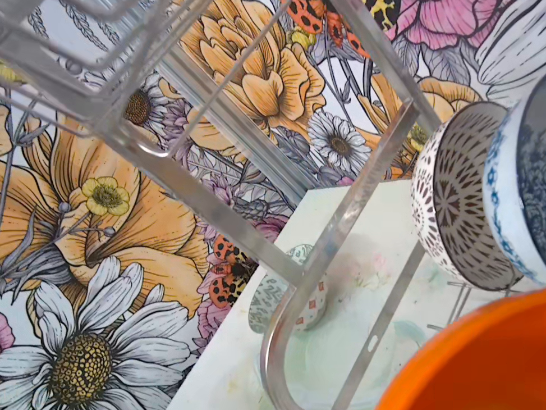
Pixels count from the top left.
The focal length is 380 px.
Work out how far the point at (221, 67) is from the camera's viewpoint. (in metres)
About 0.659 metres
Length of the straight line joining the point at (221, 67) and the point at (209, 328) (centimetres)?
About 42.6 centimetres
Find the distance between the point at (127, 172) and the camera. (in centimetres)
About 68.2 centimetres
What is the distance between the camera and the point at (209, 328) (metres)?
About 0.725 metres
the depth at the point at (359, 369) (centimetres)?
About 24.5 centimetres
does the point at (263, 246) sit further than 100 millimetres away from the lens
Yep
